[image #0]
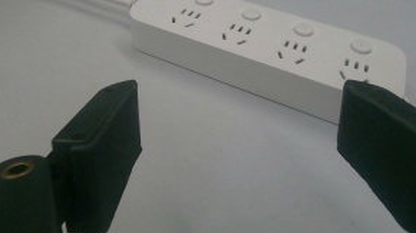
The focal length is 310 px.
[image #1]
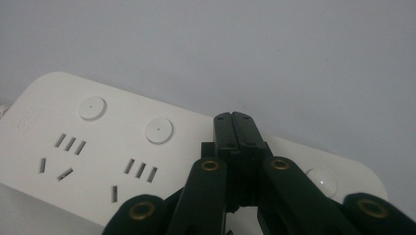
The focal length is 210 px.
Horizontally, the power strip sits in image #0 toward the right.
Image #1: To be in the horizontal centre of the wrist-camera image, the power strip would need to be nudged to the right.
